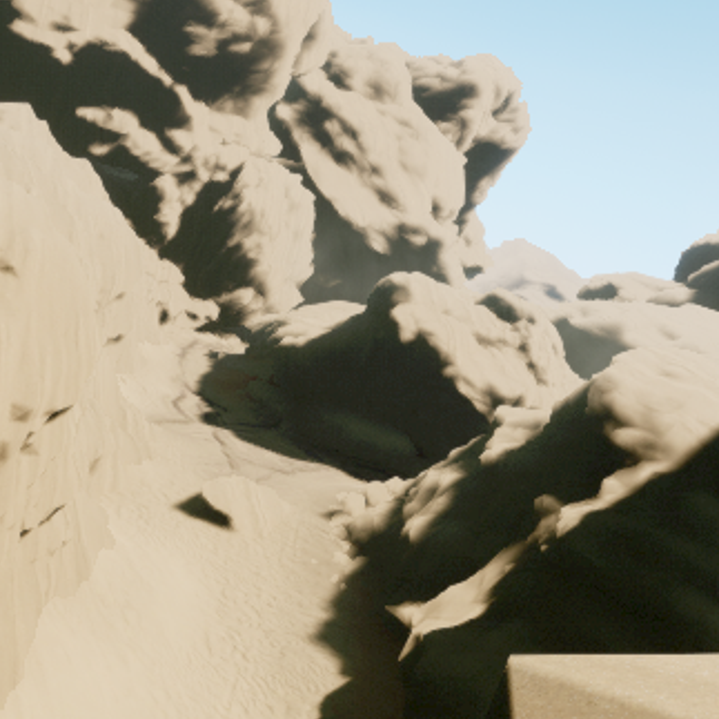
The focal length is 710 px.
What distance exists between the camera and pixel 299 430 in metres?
44.8

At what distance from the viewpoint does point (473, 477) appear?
3050cm

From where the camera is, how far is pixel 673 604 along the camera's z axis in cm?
1890

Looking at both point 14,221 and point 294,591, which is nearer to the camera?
point 14,221

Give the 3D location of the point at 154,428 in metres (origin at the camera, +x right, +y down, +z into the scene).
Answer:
(-10.35, 3.20, 36.02)

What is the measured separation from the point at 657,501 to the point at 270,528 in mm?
15239

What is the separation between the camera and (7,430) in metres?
15.4

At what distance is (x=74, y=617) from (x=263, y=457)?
764 inches

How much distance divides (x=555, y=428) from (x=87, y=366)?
58.9 feet

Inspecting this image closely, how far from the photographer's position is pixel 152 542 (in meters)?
26.5

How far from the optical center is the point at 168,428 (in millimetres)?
38379

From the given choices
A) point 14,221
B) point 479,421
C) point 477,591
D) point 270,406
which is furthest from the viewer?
point 270,406

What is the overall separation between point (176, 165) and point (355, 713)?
4908cm

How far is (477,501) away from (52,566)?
51.0 ft

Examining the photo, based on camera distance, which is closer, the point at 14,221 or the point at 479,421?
the point at 14,221

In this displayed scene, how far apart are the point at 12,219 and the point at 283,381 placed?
101 feet

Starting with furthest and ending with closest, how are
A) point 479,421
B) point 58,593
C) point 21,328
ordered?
point 479,421 → point 58,593 → point 21,328

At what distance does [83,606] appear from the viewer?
20294 mm

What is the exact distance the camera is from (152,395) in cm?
4316

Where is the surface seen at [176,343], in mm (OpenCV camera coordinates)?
(-15038, -1570, 57703)

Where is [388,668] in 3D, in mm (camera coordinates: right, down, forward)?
(705, 8708, 22698)

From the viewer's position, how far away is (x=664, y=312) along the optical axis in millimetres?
82272

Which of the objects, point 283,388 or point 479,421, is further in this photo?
point 283,388
